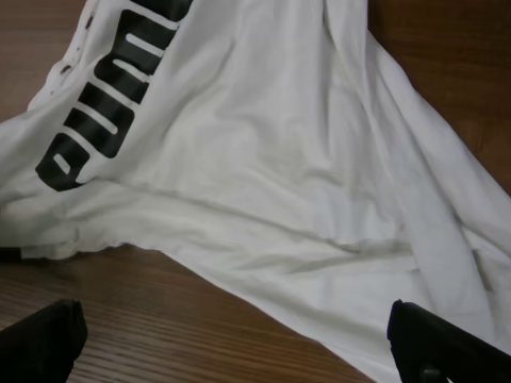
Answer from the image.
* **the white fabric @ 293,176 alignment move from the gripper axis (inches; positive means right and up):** 2, -2
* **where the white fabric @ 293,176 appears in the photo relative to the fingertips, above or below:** above
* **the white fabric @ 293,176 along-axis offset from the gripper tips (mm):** 226
